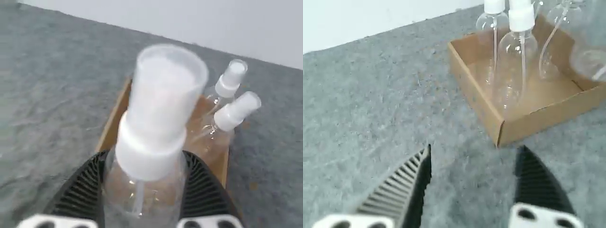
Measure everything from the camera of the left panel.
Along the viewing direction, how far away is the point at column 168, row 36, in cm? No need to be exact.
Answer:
53 centimetres.
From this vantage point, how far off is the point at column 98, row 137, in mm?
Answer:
318 millimetres.
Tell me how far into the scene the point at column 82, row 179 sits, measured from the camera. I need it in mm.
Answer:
98 millimetres.
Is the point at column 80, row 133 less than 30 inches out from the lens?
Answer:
Yes.
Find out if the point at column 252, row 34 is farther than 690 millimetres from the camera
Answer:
No.
